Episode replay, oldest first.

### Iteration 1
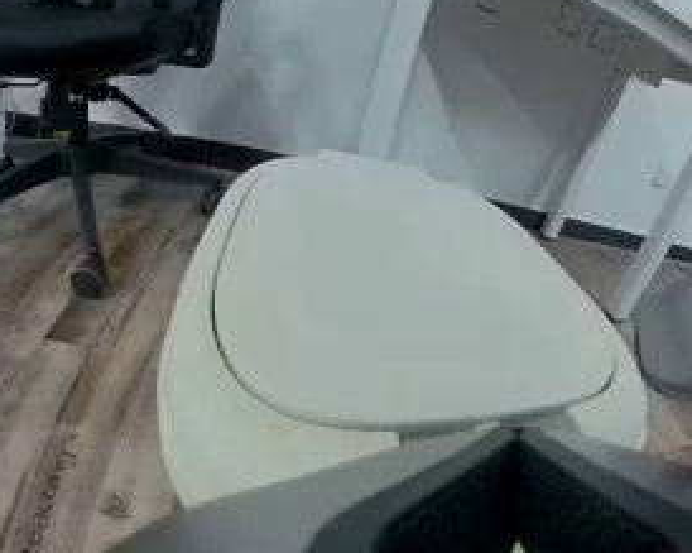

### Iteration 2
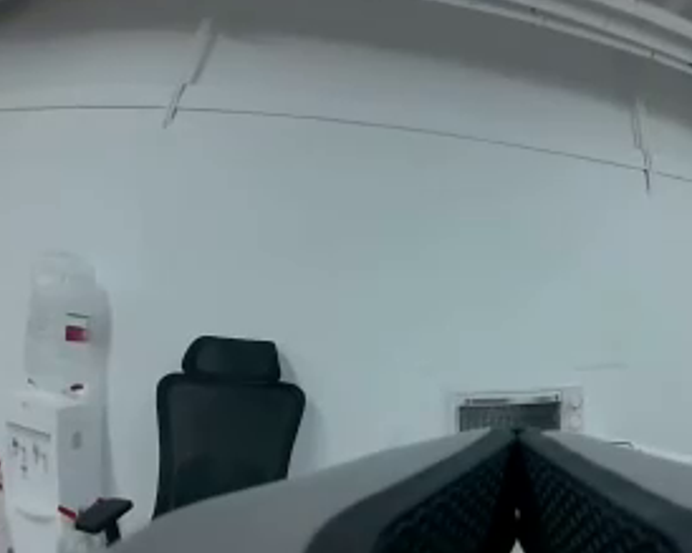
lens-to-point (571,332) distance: 145.1 centimeters
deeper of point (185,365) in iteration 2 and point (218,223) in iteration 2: point (218,223) in iteration 2
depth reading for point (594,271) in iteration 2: 149.4 centimeters
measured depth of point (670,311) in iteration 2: 140.9 centimeters
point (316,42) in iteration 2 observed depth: 187.7 centimeters
